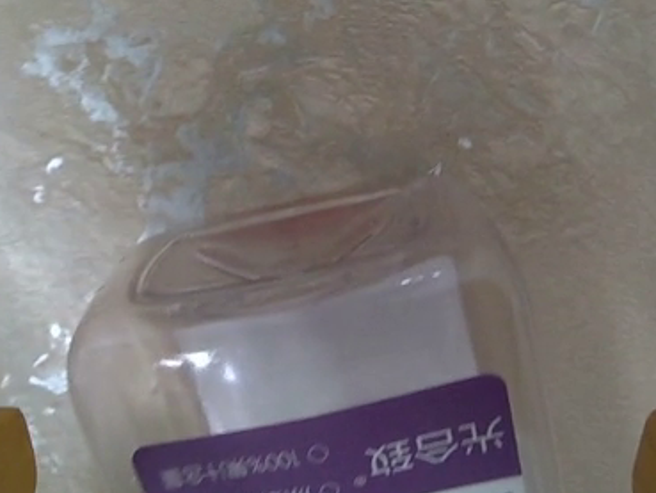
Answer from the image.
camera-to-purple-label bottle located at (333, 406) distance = 9.5 centimetres
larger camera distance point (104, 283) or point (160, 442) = Point (104, 283)
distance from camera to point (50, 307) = 13.5 centimetres
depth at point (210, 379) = 9.6 centimetres
